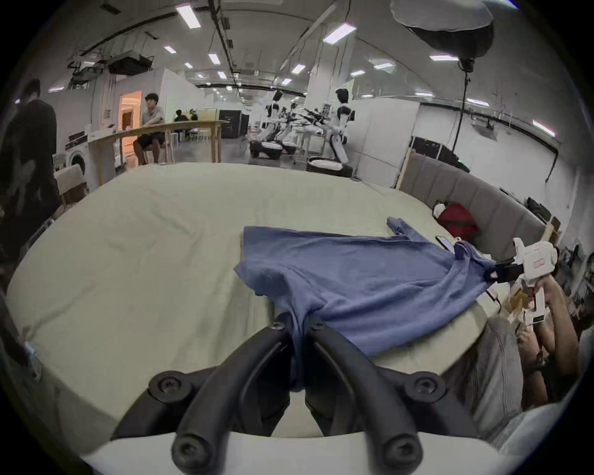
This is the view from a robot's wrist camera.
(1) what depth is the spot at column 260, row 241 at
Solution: 34 cm
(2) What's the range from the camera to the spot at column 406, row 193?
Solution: 118 cm
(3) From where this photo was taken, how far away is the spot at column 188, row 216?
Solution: 40 cm
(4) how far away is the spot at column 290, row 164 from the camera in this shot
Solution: 342 cm
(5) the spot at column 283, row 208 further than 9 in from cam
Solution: yes
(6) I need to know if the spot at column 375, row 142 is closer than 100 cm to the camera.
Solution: no
